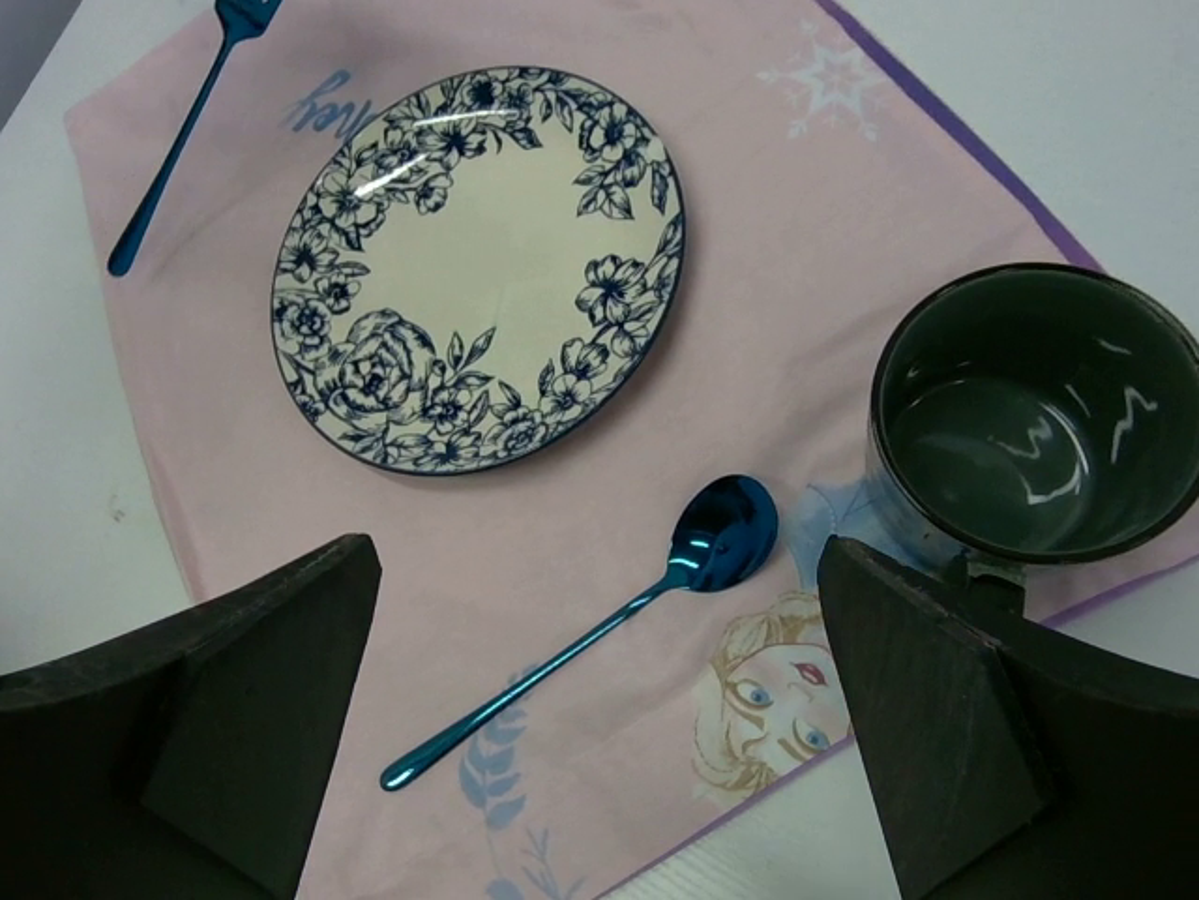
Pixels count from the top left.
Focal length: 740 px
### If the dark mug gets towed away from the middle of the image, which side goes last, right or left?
left

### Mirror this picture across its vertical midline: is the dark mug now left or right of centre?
left

